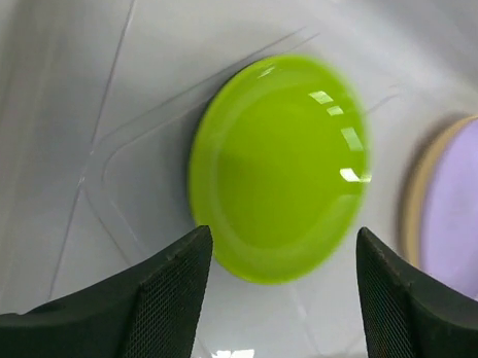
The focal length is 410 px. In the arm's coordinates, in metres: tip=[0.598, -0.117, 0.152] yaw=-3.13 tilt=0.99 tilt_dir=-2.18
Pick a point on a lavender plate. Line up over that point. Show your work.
Lavender plate: pixel (470, 215)
Going straight down, the gripper lands at: (160, 196)
Gap right in the picture ≈ 0.348 m
Gap up in the picture ≈ -0.055 m
Picture right, in the arm's axes = (cos(yaw), sin(yaw)) = (cos(-3.13), sin(-3.13)) = (-1.000, -0.012)
Picture up, in the arm's axes = (-sin(yaw), cos(yaw)) = (0.012, -1.000)
Move = gap right × picture right + gap up × picture up = 0.348 × (-1.000, -0.012) + (-0.055) × (0.012, -1.000) = (-0.349, 0.051) m
Goal = tip + move = (0.598, -0.117) + (-0.349, 0.051) = (0.249, -0.066) m
Length of the move = √((-0.349)² + 0.051²) = 0.353 m
Already lined up (within 0.02 m)? 0.353 ≥ 0.02, so no
